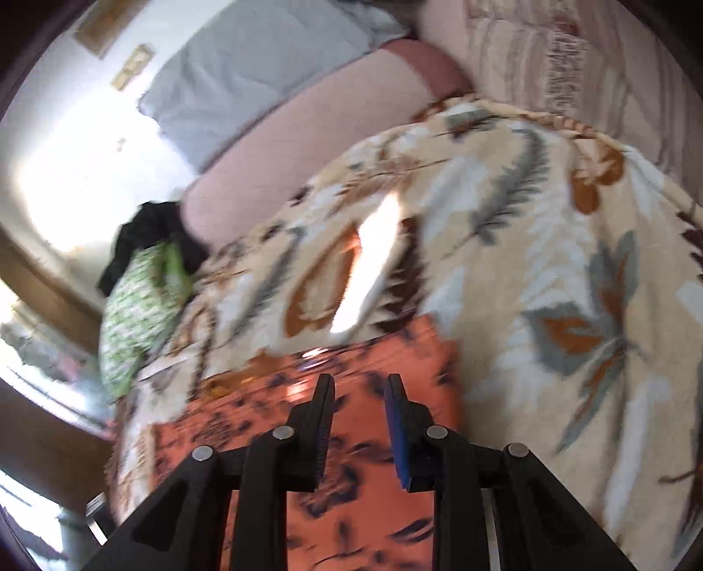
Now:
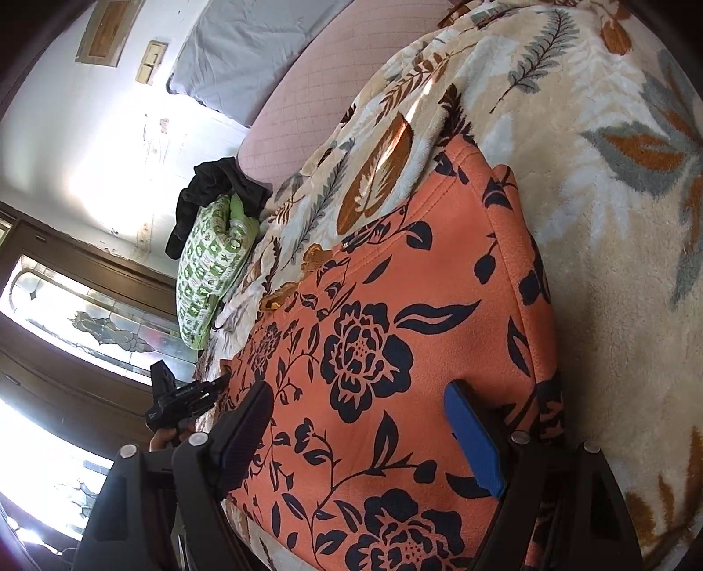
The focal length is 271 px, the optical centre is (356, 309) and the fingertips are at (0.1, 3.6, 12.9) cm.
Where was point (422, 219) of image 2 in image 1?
[379, 370]
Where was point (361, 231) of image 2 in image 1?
[315, 355]
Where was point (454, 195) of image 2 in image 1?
[411, 362]
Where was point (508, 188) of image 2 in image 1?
[451, 365]
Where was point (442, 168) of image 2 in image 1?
[401, 332]
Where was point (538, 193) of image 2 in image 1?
[473, 364]
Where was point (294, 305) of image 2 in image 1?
[243, 403]
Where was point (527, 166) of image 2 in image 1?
[468, 335]
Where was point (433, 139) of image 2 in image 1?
[386, 271]
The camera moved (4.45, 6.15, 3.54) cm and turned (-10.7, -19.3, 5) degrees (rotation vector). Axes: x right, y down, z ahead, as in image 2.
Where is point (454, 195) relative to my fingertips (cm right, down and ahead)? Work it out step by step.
Same point in image 1: (411, 362)
Lens distortion: too large to triangulate
Estimated depth ~ 13.1 cm
Right of the camera ~ 5.3 cm
Down from the camera ~ -6.2 cm
From the fingertips = (right, down, depth) - fingertips = (5.3, -6.2, 13.1) - (0.1, 3.6, 12.9) = (5.2, -9.8, 0.2) cm
Is that point where the fingertips would close? no
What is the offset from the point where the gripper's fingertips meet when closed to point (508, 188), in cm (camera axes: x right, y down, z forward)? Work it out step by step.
Same point in image 1: (451, 365)
Lens distortion: too large to triangulate
Estimated depth ~ 11.1 cm
Right of the camera ~ 7.7 cm
Down from the camera ~ -6.1 cm
From the fingertips = (right, down, depth) - fingertips = (7.7, -6.1, 11.1) - (0.1, 3.6, 12.9) = (7.6, -9.7, -1.8) cm
Is that point where the fingertips would close? no
